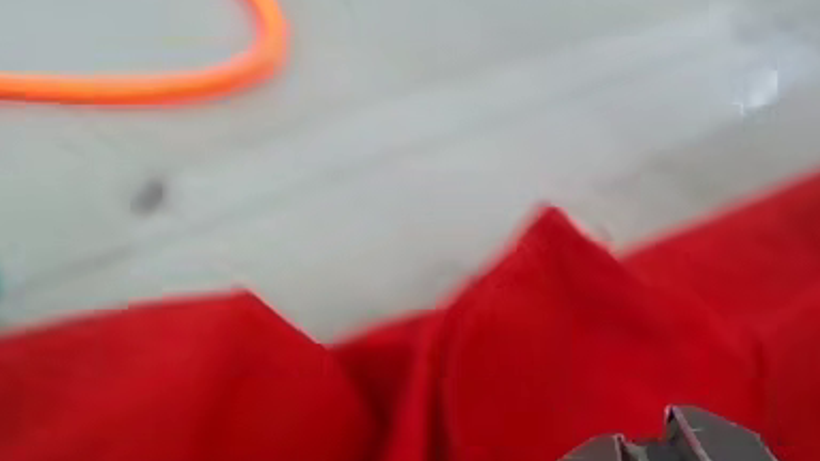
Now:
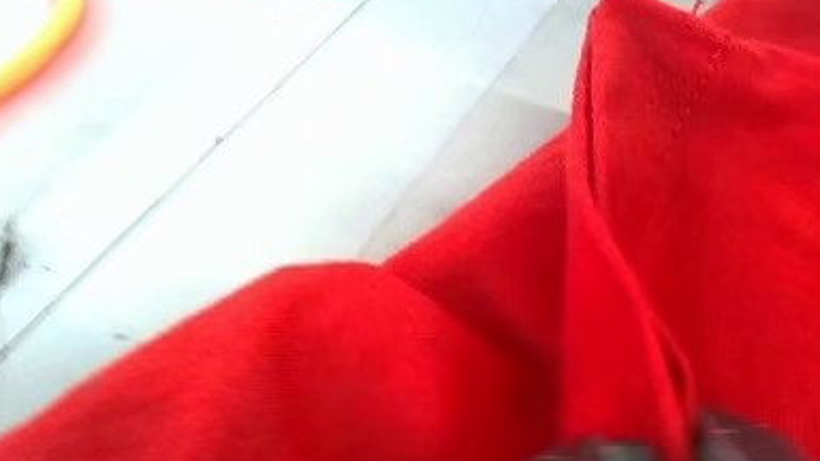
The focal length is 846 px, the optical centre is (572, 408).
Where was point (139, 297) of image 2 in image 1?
[237, 255]
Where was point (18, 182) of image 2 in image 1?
[181, 151]
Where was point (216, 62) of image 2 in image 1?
[356, 127]
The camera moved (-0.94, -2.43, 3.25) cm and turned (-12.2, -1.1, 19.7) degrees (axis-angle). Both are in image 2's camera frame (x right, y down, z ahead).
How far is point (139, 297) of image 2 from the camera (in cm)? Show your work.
In image 1: (237, 255)
Lens distortion: small
Without the rotation = (237, 255) rotated by (12.2, 1.1, -19.7) degrees = (175, 193)
Parallax in y = 193 - 297 = -104 px
Pixels from centre = 193 - 408 = -215 px
Depth = (focal length × move down - pixels from centre × move ahead) / parallax = (846 × (-2.43) - (-215) × 3.25) / (-104) = (-2055.78 - (-698.75)) / (-104) = -1357.03 / (-104) = 13.0 cm
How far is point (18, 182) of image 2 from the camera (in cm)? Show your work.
In image 1: (181, 151)
Lens distortion: too large to triangulate
Estimated depth ≈ 14.5 cm
